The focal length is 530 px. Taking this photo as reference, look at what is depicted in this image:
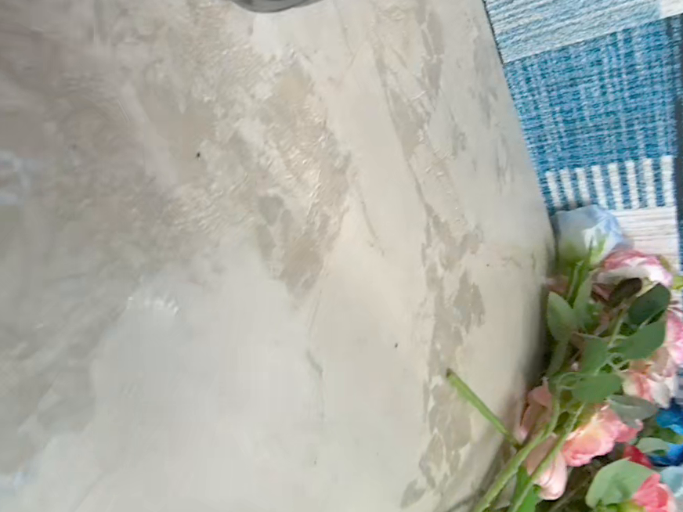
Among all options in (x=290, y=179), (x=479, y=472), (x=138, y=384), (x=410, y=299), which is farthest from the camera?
(x=479, y=472)

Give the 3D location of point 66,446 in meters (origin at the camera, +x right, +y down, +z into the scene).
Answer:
(-0.077, 0.050, 0.133)

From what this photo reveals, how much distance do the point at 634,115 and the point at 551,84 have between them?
0.078 metres

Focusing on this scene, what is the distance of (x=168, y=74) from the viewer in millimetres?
168

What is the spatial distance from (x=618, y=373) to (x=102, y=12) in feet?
1.767

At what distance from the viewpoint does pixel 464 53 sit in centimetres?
40.1

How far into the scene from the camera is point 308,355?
233mm

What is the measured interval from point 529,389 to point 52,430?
50.4 cm

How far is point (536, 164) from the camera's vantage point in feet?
1.987

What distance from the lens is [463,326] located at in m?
0.399

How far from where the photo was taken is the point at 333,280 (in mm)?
251

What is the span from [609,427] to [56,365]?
0.490 meters

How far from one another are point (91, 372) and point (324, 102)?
157 millimetres

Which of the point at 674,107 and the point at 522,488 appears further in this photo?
the point at 674,107

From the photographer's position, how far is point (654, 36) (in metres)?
0.474

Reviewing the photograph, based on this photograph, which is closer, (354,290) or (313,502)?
(313,502)

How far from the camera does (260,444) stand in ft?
0.672

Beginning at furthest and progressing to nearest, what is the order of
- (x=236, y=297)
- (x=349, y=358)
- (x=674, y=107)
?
(x=674, y=107) → (x=349, y=358) → (x=236, y=297)

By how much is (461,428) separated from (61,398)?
1.042ft

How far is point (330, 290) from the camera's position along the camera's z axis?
0.818 feet

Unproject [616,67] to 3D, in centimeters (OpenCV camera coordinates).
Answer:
(22.3, -14.7, 50.1)

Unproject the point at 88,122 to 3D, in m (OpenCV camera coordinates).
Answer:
(-0.073, -0.036, 0.142)

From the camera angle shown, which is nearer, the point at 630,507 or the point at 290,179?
the point at 290,179
